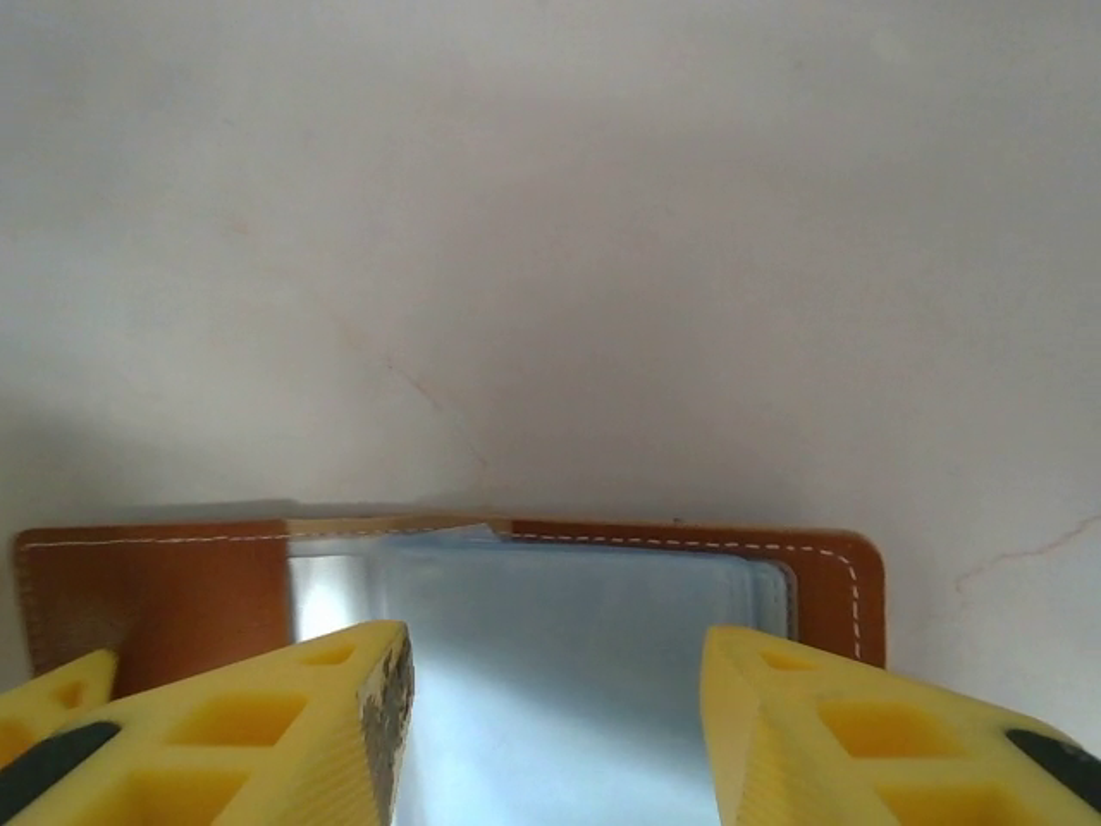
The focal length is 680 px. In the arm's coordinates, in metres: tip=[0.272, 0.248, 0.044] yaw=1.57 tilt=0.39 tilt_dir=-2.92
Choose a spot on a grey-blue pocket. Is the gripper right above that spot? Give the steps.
Grey-blue pocket: pixel (551, 637)
Spot straight below the gripper: (569, 593)
Offset right in the image: about -0.004 m
Offset up in the image: about -0.008 m
Image right, in the arm's axes = (cos(yaw), sin(yaw)) = (cos(1.57), sin(1.57)) = (0.001, 1.000)
Image up, in the arm's axes = (-sin(yaw), cos(yaw)) = (-1.000, 0.001)
Move = offset right * image right + offset up * image up = -0.004 * (0.001, 1.000) + (-0.008) * (-1.000, 0.001) = (0.008, -0.004) m
Goal = tip + move = (0.272, 0.248) + (0.008, -0.004) = (0.280, 0.244) m
Length of the move = sqrt(0.008^2 + (-0.004)^2) = 0.009 m
Lined up (within 0.02 m)? 0.009 < 0.02, so yes
